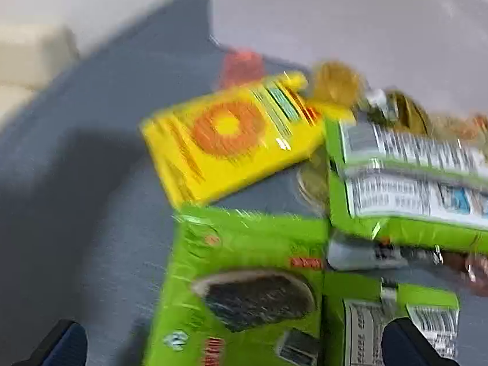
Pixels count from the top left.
Judging from the image, the yellow packet at pixel x=210, y=145 is about 108 millimeters long.
Seen from the camera, the yellow packet at pixel x=210, y=145 lies at a depth of 217 millimeters.
